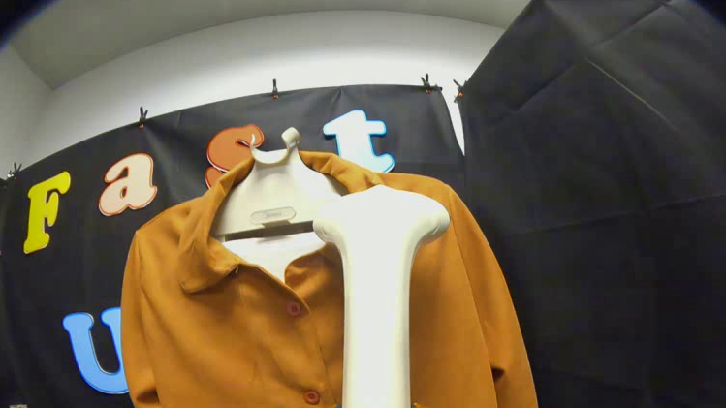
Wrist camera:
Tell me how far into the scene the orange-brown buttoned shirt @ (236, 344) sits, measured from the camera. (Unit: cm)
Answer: 26.1 centimeters
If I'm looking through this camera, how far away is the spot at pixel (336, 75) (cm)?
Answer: 120.3 centimeters
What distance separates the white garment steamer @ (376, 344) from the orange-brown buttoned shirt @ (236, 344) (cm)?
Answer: 21.2 centimeters
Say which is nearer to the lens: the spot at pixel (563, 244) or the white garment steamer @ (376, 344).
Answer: the white garment steamer @ (376, 344)
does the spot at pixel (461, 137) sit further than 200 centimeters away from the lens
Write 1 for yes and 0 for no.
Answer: 0
